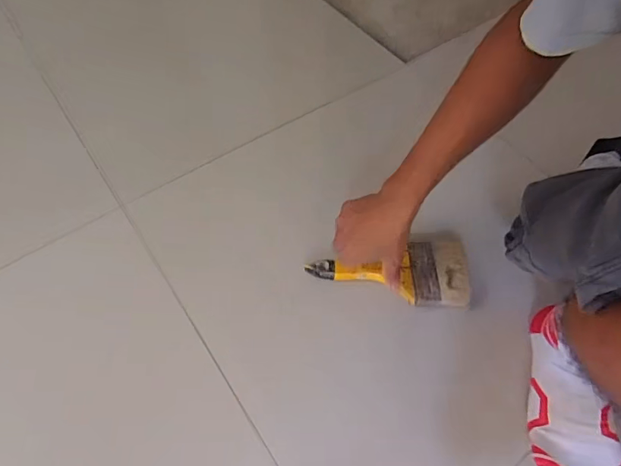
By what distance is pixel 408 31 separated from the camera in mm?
957

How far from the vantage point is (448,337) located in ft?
2.29

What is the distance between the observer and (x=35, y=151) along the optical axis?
4.660 ft

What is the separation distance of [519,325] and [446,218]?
7.78 inches

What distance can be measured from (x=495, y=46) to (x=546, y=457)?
17.11 inches

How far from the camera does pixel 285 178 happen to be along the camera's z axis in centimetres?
82.5

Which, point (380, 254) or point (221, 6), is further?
point (221, 6)

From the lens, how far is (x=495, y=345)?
0.66 meters

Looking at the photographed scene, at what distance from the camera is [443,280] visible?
1.897 ft

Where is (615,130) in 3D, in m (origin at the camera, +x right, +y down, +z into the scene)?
(0.464, -0.156, 0.654)

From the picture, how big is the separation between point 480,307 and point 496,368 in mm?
95

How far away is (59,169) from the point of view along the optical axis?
1.47 meters

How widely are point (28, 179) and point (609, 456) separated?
5.461 feet

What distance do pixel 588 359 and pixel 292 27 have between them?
1.03 meters

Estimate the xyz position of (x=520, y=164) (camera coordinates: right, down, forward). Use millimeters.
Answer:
(340, -110, 697)

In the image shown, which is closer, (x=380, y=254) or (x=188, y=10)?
(x=380, y=254)

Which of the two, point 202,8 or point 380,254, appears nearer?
point 380,254

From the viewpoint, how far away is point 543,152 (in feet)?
2.25

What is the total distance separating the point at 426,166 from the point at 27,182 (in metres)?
1.47

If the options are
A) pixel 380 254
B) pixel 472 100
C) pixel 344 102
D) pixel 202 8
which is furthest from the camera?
pixel 202 8

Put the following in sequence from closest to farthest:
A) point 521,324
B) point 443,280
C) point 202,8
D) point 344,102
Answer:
point 443,280 < point 521,324 < point 344,102 < point 202,8

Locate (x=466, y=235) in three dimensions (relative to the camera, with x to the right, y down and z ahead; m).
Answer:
(0.256, 0.004, 0.707)

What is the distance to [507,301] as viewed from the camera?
670mm
